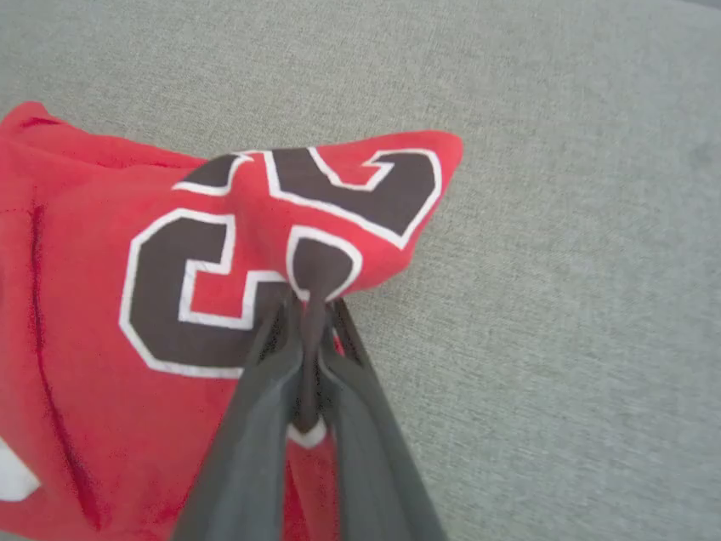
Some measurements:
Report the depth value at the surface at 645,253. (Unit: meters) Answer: roughly 0.182 m
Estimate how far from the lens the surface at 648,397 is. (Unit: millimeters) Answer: roughly 163 mm
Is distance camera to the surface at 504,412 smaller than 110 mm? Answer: no
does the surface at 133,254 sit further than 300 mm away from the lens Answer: no
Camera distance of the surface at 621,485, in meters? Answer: roughly 0.152 m
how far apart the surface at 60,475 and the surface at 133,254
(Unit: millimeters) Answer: roughly 71 mm
